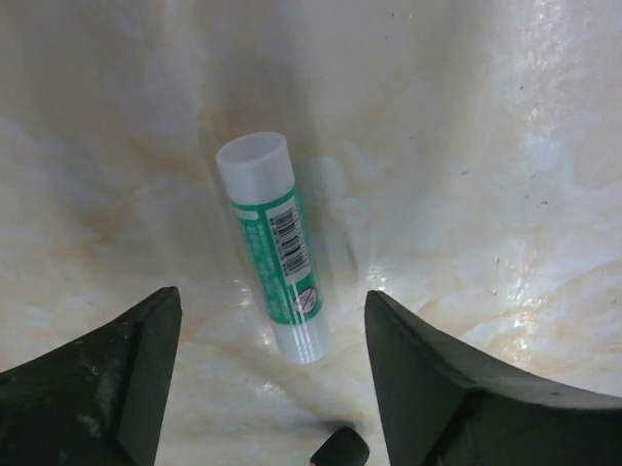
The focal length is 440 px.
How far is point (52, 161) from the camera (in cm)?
13.6
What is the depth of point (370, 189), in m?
0.136
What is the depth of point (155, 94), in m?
0.121
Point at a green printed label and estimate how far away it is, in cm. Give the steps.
Location: (276, 246)
Edges: (255, 267), (309, 250)
Size in pixels = √((309 - 255)² + (267 - 250)²) = 57 px
True size ≈ 1.7 cm
Depth = focal length · true size / size in pixels = 440 · 1.7 / 57 = 13.1 cm
